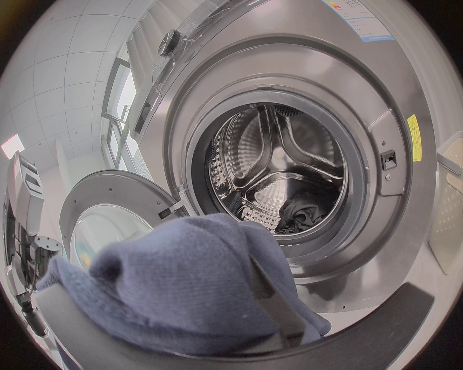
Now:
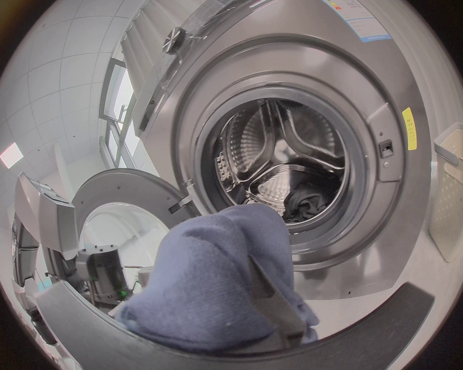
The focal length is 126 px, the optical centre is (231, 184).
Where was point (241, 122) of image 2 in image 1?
[239, 127]
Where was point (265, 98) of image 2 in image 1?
[257, 102]
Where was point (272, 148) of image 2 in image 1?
[269, 156]
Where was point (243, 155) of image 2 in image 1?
[241, 161]
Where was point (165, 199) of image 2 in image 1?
[155, 203]
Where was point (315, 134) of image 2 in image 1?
[314, 141]
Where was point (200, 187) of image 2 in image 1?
[191, 193]
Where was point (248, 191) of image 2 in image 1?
[244, 198]
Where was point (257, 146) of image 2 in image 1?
[255, 152]
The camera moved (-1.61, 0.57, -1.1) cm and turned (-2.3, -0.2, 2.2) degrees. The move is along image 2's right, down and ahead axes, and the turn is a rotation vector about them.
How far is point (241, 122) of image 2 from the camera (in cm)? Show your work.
Match in image 1: (239, 127)
Lens distortion: small
Corrected for the turn = (239, 127) rotated by (2.3, 0.2, -2.2) degrees = (237, 120)
Parallax in x = 237 − 241 = -4 px, too small to triangulate
Depth ≈ 46.6 cm
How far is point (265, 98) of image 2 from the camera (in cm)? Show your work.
Match in image 1: (257, 102)
Lens distortion: too large to triangulate
Depth ≈ 14.5 cm
